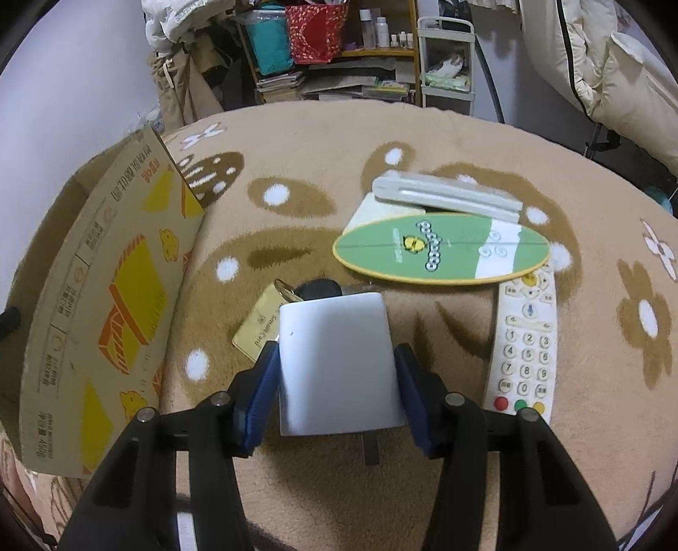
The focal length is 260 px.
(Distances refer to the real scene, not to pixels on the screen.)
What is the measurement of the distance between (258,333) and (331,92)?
3.532 ft

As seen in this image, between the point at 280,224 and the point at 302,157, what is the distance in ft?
0.326

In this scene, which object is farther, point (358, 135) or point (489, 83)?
point (489, 83)

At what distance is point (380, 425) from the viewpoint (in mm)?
90

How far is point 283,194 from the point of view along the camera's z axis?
23.1 centimetres

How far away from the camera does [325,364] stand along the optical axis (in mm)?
106

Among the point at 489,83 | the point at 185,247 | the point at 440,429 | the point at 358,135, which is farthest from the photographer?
the point at 489,83

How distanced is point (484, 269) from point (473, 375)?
0.061 meters

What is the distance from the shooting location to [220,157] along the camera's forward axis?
294 mm

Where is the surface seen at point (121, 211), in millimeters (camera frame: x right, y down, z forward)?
(-139, -42, 123)

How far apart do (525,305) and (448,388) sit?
0.066 metres

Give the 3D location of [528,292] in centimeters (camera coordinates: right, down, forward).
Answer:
(11.5, 1.0, 13.0)

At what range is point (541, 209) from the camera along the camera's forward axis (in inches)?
6.86

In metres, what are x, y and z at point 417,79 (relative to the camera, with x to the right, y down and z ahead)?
(0.284, -0.711, 0.733)

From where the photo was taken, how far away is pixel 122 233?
0.410 ft

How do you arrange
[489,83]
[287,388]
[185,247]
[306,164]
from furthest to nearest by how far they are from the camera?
1. [489,83]
2. [306,164]
3. [185,247]
4. [287,388]

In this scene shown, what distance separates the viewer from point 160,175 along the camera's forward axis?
0.161 metres

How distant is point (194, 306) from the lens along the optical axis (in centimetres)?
17.8

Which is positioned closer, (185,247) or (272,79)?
(185,247)

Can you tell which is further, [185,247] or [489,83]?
[489,83]

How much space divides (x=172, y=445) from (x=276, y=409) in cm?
7.1

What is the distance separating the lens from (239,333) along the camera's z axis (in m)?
0.161

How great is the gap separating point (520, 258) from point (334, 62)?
1.058 meters
